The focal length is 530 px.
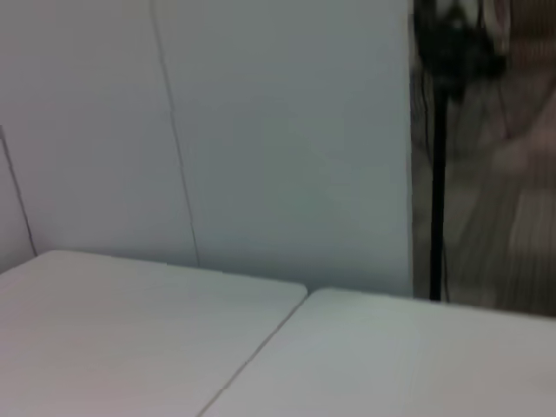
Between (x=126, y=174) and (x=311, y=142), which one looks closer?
(x=311, y=142)

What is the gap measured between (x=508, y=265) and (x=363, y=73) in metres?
1.609

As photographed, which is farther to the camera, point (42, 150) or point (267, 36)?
point (42, 150)

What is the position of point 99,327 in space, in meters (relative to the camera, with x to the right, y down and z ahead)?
(-0.251, 0.170, 0.776)

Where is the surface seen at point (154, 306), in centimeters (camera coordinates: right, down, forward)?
(-18.4, 14.9, 82.9)

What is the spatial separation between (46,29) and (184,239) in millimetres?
422

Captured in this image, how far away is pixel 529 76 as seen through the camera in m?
3.374

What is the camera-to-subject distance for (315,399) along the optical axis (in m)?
0.580

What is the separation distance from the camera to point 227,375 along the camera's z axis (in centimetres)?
63.5

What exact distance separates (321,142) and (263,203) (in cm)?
14.6

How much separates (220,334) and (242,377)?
10.8cm

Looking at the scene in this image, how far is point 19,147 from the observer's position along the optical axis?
1021mm

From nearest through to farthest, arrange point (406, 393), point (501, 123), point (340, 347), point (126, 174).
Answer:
point (406, 393) → point (340, 347) → point (126, 174) → point (501, 123)

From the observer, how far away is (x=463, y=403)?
0.552 m

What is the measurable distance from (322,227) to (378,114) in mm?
196

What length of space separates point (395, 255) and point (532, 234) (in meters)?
1.728

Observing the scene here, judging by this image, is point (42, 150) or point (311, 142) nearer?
point (311, 142)

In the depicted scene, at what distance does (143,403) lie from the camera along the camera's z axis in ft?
1.965

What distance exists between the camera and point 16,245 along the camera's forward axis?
42.20 inches

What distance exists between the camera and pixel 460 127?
126.75 inches

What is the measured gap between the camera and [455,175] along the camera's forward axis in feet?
9.235

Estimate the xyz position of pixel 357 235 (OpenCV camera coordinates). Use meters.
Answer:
(0.129, 0.037, 0.796)

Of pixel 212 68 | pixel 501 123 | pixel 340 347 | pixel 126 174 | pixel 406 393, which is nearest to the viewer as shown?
pixel 406 393
